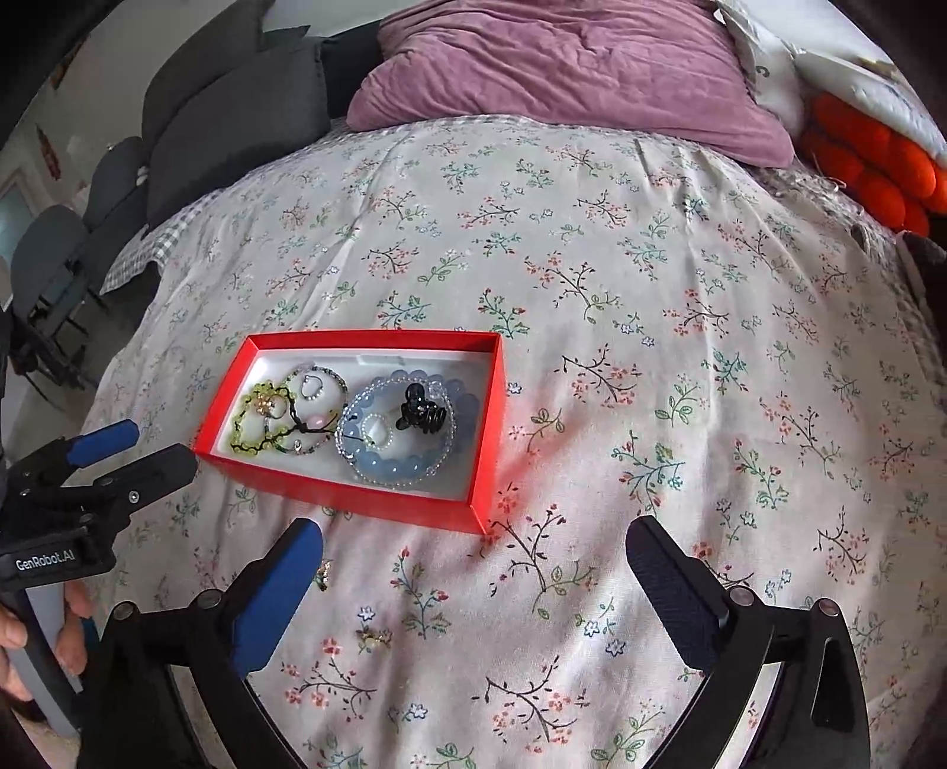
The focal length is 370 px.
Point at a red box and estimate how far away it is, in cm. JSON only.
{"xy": [468, 513], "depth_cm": 15.4}
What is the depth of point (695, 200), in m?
0.278
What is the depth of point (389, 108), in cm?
46.6
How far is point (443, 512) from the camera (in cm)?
15.9
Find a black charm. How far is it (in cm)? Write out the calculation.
Position in the image: (419, 412)
Edges: (402, 404), (445, 417)
Apparent span = sqrt((445 - 402)^2 + (417 - 404)^2) = 45 px
True span ≈ 2.2 cm
Distance from the camera = focal length * true span / apparent span = 370 * 2.2 / 45 = 18.1 cm
